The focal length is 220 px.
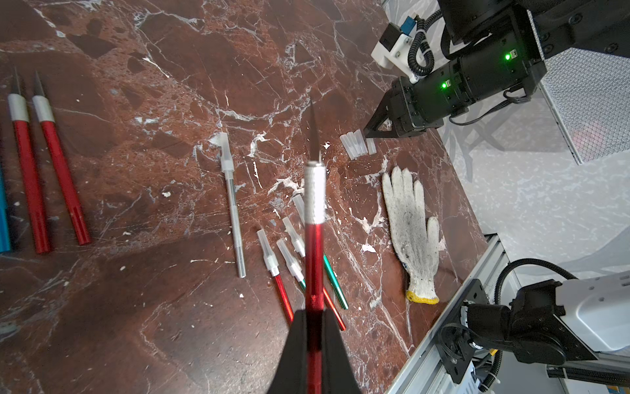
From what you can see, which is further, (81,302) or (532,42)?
(532,42)

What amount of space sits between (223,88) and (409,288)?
375 mm

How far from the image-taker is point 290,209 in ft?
0.89

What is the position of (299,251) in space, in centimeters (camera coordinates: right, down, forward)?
(-1.6, 6.0, 25.4)

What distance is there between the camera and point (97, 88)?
0.20 meters

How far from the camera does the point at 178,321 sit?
183mm

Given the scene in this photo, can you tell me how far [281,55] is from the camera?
0.34 metres

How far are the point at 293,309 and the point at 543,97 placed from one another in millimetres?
662

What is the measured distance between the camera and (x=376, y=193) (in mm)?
373

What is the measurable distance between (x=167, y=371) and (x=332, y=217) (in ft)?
0.72

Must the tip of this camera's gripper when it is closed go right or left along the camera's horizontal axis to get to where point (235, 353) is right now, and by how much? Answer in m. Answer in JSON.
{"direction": "left", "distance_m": 0.070}

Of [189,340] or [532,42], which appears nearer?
[189,340]

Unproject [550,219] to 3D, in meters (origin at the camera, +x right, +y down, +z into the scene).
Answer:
(0.557, 0.052, 0.518)

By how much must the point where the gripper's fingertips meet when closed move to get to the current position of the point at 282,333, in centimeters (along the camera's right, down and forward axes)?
(-3.2, 8.0, 13.0)

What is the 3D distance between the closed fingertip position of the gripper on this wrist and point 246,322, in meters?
0.15

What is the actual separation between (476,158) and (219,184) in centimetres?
65.9

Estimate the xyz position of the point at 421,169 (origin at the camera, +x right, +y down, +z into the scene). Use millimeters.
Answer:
(236, -53, 481)

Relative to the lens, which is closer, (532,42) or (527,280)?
(532,42)

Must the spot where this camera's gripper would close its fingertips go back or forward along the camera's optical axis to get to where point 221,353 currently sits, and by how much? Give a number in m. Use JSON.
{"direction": "forward", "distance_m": 0.098}

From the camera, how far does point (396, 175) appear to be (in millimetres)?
407

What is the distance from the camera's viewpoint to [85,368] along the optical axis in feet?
0.49

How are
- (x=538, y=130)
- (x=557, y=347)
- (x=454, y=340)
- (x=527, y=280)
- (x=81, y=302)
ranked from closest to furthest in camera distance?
(x=81, y=302) → (x=557, y=347) → (x=454, y=340) → (x=538, y=130) → (x=527, y=280)

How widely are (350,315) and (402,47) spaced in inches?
13.48

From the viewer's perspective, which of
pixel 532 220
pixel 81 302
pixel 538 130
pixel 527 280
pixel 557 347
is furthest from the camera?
pixel 527 280

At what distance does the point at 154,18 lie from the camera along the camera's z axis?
0.805ft

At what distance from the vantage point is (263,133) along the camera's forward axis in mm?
283

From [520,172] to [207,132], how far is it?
69.0cm
